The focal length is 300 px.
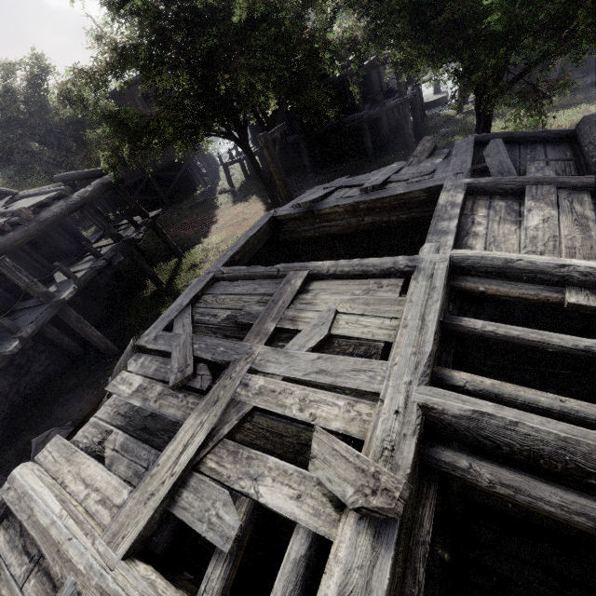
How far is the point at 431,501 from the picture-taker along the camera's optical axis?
2.57 metres

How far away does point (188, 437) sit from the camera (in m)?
3.38

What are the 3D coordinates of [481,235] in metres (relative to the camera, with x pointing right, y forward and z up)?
(2.74, 4.44, 0.94)

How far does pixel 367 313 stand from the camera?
3963 mm

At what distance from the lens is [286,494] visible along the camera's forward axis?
2631 millimetres

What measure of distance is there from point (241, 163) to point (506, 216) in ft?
79.6

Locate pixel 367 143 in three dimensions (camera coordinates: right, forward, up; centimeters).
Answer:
(438, 1883, 974)

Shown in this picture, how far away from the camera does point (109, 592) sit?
2.43 meters

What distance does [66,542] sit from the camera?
2.92 m

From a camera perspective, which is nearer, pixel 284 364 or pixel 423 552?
pixel 423 552

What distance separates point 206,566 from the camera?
5.10 metres

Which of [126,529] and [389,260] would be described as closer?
[126,529]

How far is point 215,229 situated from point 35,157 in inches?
567

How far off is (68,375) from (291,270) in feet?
34.2

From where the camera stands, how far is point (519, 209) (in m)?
4.73

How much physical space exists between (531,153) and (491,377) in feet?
14.8

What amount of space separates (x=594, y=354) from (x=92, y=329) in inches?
510

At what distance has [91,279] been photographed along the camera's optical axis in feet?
38.4

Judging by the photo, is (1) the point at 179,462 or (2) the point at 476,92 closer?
(1) the point at 179,462

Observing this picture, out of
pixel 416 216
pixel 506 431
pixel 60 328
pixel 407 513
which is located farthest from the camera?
pixel 60 328

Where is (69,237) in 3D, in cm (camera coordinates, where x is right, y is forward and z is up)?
(-1029, 1341, 274)

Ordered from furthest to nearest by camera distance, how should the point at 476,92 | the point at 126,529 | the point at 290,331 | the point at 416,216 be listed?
the point at 476,92 → the point at 416,216 → the point at 290,331 → the point at 126,529

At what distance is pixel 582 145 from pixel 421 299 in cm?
481
